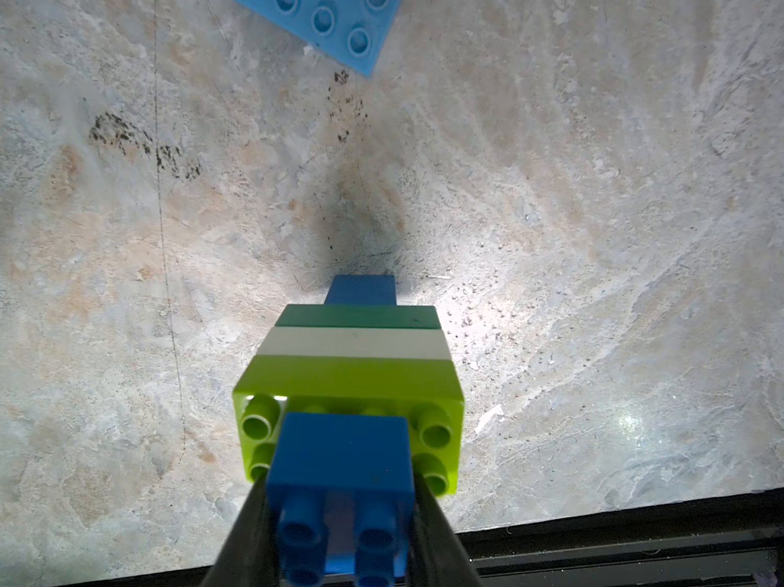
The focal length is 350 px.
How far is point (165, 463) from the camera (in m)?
0.24
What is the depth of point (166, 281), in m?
0.20
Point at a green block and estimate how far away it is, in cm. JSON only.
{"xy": [367, 316], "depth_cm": 13.3}
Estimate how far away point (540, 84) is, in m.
0.15
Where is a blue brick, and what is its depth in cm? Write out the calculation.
Position in the image: (340, 486)
Opposite edges: (269, 499), (413, 507)
Apparent size = sqrt((413 - 269)^2 + (507 - 499)^2) = 144 px
Physical size: about 3.0 cm
Depth = focal length * physical size / apparent size = 350 * 3.0 / 144 = 7.3 cm
